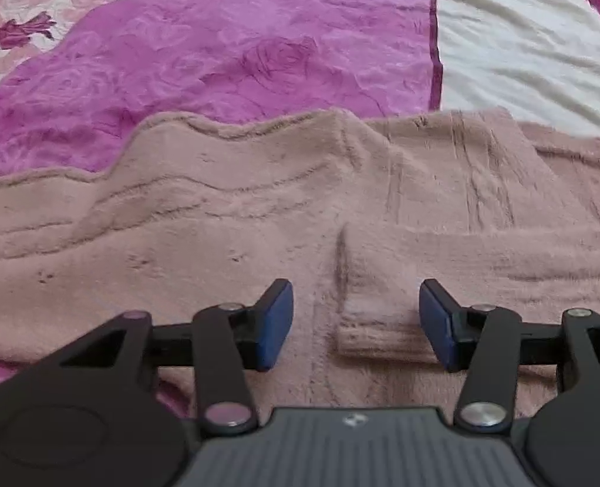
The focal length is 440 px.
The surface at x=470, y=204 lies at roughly 23.6cm from the camera.
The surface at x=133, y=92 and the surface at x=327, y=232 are 21.1cm apart.
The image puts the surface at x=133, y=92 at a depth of 31.9cm.
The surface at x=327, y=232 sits 22.2cm from the camera.
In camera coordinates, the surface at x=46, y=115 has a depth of 30.3cm.
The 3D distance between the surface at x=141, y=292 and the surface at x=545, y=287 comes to 19.0cm.
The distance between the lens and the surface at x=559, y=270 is 19.8cm.
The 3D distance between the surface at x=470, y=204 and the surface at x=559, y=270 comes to 6.5cm.
